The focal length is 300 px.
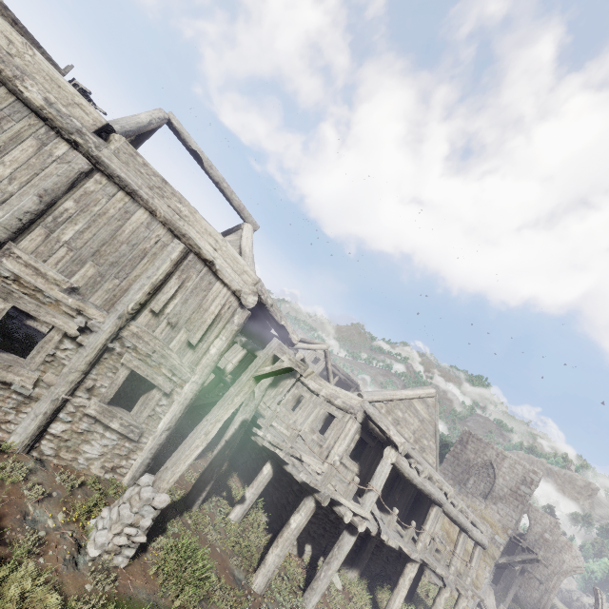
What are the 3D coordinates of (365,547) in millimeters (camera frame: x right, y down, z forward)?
(2646, 10479, 13125)

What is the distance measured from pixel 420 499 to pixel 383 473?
28.3ft

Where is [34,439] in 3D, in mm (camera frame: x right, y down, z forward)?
(-5264, 2627, 5941)

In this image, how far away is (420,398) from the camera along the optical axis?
14.9 metres

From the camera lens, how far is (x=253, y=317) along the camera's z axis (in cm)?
1087

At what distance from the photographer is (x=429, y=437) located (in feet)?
52.2

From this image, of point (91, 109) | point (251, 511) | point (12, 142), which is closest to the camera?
point (12, 142)

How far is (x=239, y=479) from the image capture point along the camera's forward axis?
44.0 ft

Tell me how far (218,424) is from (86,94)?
7.95 metres

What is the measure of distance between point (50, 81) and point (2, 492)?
23.2ft

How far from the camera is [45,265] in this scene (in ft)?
18.8

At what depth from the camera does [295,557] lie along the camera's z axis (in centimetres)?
1100

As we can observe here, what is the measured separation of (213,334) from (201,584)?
206 inches

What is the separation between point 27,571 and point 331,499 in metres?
7.07

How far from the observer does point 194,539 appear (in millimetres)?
6797

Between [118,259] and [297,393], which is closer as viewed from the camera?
[118,259]

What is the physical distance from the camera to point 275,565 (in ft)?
25.4

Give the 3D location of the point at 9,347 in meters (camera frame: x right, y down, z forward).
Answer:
(-8.10, 1.19, 8.35)

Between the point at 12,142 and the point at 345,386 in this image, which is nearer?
the point at 12,142

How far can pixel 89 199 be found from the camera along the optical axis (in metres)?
6.05

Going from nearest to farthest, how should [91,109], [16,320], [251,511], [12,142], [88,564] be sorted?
[88,564] < [12,142] < [91,109] < [251,511] < [16,320]

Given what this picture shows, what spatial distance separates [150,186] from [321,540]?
1336cm
